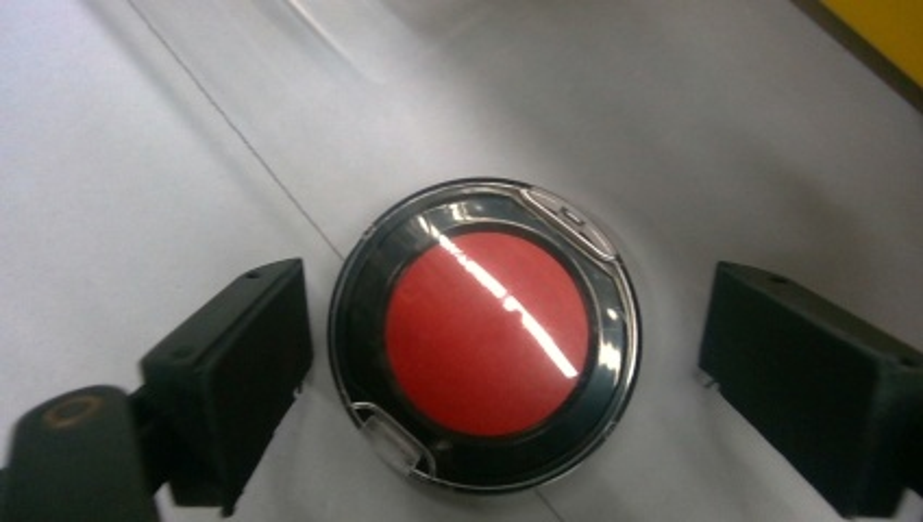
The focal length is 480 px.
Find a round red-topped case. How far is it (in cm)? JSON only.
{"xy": [486, 327], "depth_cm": 9.4}
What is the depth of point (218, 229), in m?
0.107
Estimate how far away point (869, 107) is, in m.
0.113
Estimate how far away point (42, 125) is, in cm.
11.2
